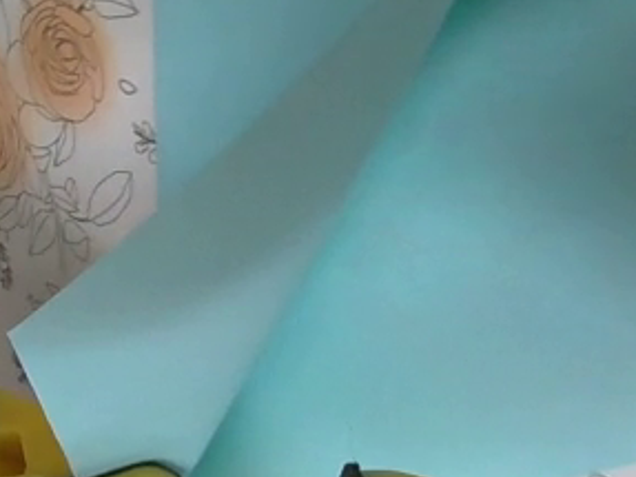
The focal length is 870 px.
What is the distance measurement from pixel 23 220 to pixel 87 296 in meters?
0.075

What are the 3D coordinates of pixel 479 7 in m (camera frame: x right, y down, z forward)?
(0.021, -0.031, 0.117)

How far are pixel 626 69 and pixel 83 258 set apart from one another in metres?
0.126

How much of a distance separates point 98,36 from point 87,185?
35mm

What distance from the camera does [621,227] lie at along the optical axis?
4.63 inches

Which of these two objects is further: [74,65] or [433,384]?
[74,65]

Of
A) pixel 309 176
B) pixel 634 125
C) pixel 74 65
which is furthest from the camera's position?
pixel 74 65

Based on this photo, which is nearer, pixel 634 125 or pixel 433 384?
pixel 634 125

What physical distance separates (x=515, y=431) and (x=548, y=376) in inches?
0.49

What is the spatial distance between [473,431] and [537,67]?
60 mm

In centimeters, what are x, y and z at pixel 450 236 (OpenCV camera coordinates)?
(1.9, -0.1, 13.3)

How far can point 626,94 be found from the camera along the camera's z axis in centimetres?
11.1

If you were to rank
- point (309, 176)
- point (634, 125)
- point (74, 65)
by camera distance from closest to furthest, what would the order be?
point (634, 125) → point (309, 176) → point (74, 65)

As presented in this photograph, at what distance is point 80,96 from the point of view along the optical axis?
173mm

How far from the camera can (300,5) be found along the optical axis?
0.437 feet

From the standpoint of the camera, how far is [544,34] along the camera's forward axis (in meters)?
0.113

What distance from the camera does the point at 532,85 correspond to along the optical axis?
0.117m

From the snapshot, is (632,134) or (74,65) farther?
(74,65)

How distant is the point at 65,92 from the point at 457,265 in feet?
0.299

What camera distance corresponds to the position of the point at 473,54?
0.120 metres

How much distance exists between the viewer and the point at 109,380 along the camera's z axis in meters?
0.146

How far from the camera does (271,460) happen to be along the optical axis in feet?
0.581

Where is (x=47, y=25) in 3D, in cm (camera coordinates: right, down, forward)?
(-5.6, -4.4, 17.1)
